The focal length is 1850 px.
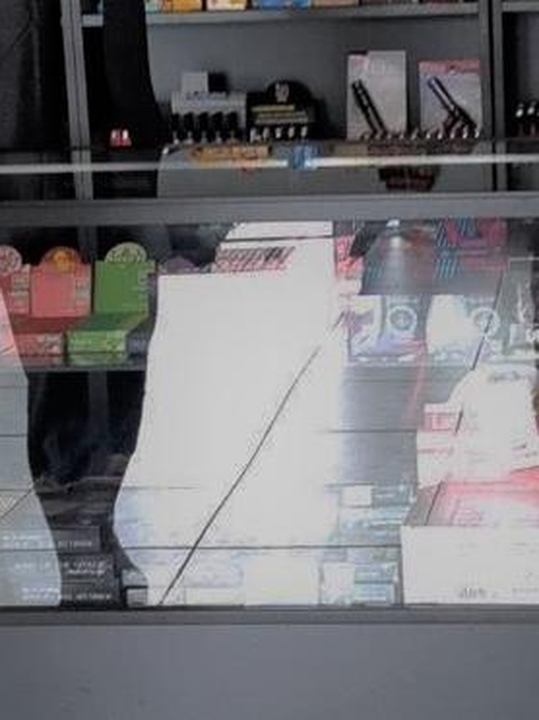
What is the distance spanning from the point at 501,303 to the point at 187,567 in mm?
512

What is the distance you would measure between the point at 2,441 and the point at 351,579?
514mm

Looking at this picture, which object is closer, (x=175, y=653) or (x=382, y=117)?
(x=175, y=653)

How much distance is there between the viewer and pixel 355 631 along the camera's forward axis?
223 centimetres

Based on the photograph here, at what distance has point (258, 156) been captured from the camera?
2405 mm

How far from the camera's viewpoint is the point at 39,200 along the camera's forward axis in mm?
2185

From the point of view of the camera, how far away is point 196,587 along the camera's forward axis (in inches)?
91.2

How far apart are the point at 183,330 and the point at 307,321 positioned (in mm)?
159

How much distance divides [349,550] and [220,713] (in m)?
0.25

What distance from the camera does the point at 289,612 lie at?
2.24 metres

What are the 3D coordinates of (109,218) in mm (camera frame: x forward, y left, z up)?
(2157, 186, 165)

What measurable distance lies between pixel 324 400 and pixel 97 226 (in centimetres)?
38

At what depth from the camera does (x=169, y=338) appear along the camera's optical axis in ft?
7.64

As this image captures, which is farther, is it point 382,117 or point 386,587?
point 382,117

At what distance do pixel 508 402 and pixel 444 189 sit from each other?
0.31 m

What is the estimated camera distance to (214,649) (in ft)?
7.39

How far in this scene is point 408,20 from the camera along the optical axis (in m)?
4.42

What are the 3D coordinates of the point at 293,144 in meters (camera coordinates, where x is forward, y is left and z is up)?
(2.50, -0.03, 0.29)

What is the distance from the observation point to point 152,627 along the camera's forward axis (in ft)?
7.42

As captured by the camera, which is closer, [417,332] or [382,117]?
[417,332]

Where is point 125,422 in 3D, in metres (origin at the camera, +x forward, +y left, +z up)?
(2.41, 0.19, -0.08)
